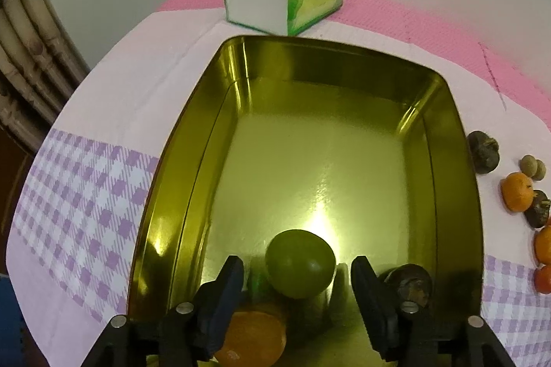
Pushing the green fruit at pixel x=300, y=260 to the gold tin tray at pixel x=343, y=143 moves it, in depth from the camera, farther
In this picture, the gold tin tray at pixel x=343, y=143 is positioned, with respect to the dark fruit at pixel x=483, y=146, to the left.
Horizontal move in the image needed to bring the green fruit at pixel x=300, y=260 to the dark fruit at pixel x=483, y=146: right.
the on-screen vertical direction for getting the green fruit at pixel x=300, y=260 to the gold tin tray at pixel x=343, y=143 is up
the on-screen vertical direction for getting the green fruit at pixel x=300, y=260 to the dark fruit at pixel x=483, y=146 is up
